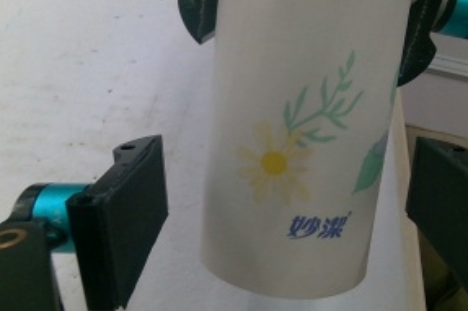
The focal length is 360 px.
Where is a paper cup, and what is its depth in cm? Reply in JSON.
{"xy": [312, 12], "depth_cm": 7.6}
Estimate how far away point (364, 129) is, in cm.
8.6
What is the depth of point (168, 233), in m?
0.195
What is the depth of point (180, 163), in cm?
21.9
